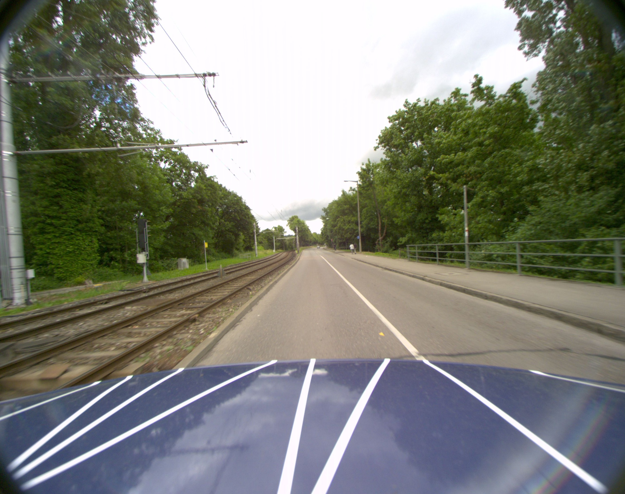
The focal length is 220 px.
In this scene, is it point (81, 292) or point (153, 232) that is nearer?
point (81, 292)

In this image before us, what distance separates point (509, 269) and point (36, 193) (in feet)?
72.5

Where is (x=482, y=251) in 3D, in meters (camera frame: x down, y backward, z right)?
(0.12, -11.31, 8.70)

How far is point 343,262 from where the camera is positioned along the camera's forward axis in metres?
20.0

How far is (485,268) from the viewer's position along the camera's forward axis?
34.3ft

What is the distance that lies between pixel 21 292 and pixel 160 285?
15.1 feet

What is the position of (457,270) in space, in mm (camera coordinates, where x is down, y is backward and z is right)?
(978, -10058, 6586)

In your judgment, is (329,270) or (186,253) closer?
(329,270)

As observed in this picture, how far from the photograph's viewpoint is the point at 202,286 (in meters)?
11.1

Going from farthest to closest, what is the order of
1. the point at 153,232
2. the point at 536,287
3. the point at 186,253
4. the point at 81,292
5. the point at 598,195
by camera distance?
the point at 186,253 → the point at 153,232 → the point at 81,292 → the point at 598,195 → the point at 536,287

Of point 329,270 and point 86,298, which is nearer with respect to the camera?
point 86,298

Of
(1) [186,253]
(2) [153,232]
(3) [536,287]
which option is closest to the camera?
(3) [536,287]

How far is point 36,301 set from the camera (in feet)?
29.6

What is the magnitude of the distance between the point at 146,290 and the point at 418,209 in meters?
22.6

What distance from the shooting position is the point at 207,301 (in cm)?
789

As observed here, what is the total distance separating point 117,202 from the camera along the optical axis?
1445cm

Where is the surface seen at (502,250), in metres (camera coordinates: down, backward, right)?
(0.02, -10.18, 8.74)

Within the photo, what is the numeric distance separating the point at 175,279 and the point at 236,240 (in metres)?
30.1

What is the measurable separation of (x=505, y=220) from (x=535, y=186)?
2681 mm

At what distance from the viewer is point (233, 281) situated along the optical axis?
11.7 meters

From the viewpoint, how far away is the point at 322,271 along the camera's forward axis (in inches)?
539

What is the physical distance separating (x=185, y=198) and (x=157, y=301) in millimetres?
14818

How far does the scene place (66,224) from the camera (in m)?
10.8
